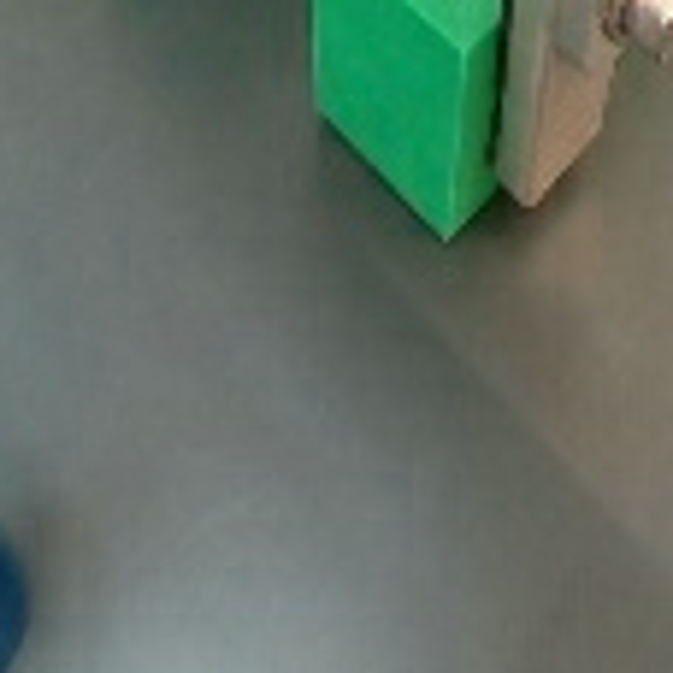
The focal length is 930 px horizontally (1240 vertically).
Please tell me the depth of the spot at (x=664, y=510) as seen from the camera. Roughly 4.8 inches
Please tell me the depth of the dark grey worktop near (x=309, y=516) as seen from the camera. Roughly 4.9 inches
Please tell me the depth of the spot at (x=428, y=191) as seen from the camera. Roughly 5.5 inches
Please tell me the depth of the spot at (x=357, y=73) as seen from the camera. Roughly 6.0 inches
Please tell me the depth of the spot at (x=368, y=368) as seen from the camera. Roughly 5.2 inches
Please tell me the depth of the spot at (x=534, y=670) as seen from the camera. Roughly 4.5 inches
